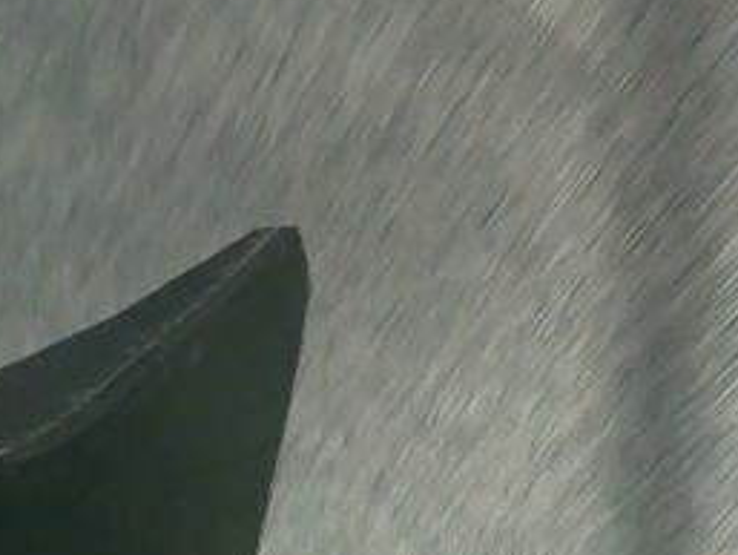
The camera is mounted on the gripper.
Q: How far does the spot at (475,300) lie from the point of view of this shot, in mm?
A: 209 mm
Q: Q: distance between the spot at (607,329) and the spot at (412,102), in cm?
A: 5.8 cm
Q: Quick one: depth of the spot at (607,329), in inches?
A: 8.4 in
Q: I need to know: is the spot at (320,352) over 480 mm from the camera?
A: No
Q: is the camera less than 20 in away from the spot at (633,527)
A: Yes
